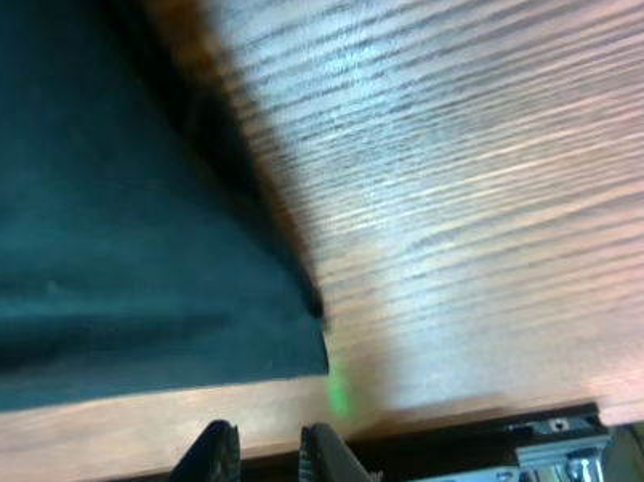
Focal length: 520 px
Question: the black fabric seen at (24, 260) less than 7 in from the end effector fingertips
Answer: yes

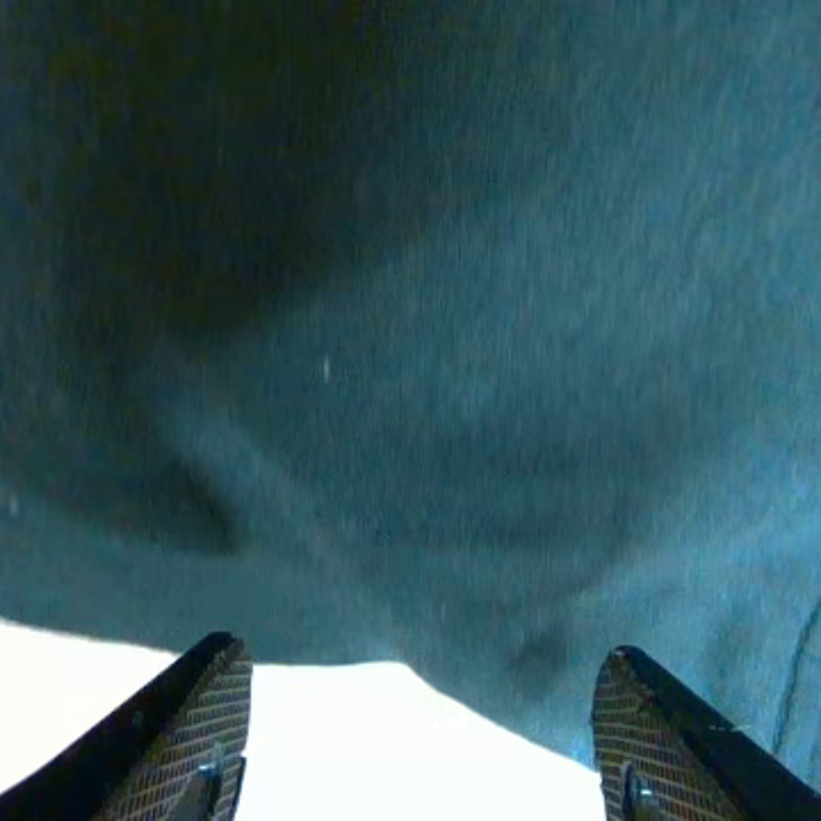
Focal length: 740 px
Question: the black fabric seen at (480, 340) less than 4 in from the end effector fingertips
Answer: yes

